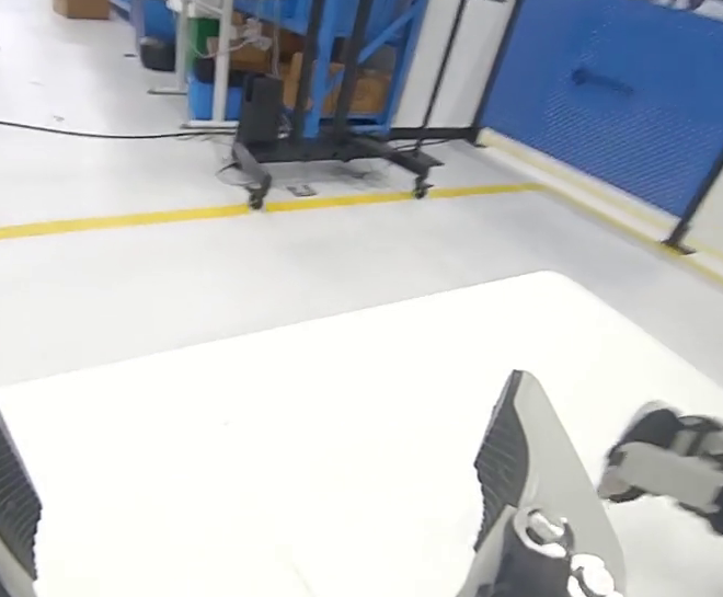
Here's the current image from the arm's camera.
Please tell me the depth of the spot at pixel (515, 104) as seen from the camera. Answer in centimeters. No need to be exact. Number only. 356
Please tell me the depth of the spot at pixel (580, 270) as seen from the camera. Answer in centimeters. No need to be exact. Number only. 255
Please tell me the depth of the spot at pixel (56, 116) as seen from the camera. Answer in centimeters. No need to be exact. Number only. 259
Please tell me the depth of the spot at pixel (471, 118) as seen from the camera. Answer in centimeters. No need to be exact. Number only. 380
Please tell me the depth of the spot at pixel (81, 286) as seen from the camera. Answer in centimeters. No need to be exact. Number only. 155
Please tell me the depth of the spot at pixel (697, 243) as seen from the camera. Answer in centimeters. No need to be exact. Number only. 299
